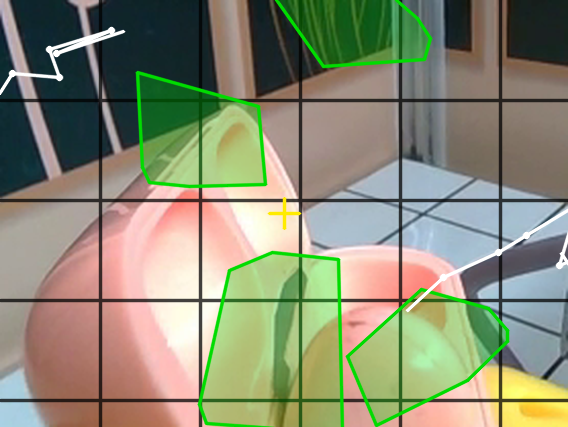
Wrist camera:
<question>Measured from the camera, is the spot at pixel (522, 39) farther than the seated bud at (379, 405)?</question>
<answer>yep</answer>
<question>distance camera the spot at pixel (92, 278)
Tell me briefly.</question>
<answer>2.5 inches, roughly.</answer>
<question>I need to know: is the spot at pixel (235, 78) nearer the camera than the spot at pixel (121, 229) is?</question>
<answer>nope</answer>
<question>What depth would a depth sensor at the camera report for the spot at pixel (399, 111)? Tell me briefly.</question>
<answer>I'd estimate 35.8 inches.</answer>
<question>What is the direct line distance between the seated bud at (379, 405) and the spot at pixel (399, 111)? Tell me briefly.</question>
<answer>Close to 33.9 inches.</answer>
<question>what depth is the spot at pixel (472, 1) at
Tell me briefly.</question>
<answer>Around 32.5 inches.</answer>
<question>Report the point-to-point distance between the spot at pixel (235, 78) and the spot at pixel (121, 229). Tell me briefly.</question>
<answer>The distance is about 26.2 inches.</answer>
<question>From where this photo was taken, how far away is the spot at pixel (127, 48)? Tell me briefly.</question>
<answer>Approximately 24.9 inches.</answer>
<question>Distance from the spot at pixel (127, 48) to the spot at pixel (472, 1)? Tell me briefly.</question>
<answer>15.3 inches or so.</answer>
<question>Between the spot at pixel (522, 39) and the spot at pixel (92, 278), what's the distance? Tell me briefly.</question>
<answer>I'd say 31.7 inches.</answer>
